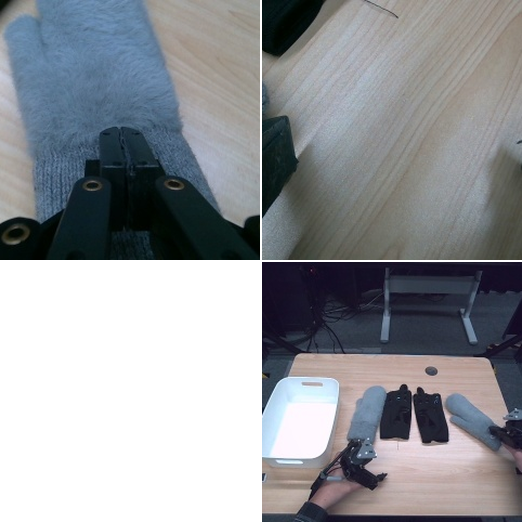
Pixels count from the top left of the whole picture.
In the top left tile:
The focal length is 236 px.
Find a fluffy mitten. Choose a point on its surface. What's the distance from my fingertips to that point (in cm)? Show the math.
Where the fingertips would meet: at (117, 148), depth ≈ 11.2 cm
Fluffy mitten: at (92, 69), depth ≈ 15.7 cm
Ahead = object depth − fingertip depth = 15.7 − 11.2 = 4.5 cm
Right of the fingertips ≈ -1.3 cm
Down from the fingertips ≈ -4.9 cm
Distance = √(ahead² + right² + down²) = √(4.5² + (-1.3)² + (-4.9)²) = 6.8 cm
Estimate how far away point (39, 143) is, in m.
0.123
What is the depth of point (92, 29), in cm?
17.2
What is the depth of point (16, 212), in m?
0.125
